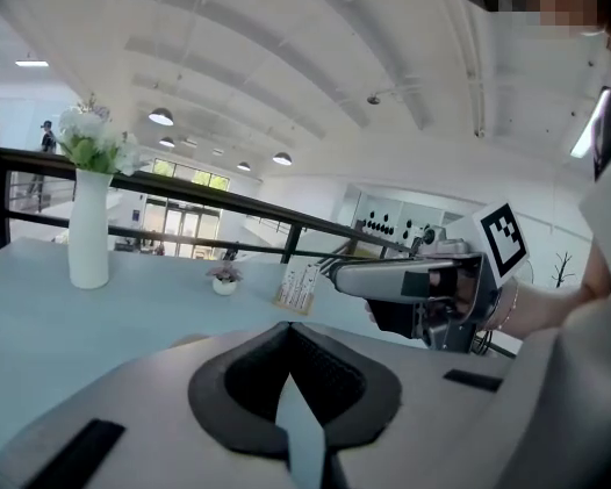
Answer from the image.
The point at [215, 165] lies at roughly 547 centimeters from the camera.
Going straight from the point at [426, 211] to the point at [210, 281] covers 546 centimeters.
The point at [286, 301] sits 47 centimeters from the camera.
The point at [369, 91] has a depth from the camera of 254 centimeters.
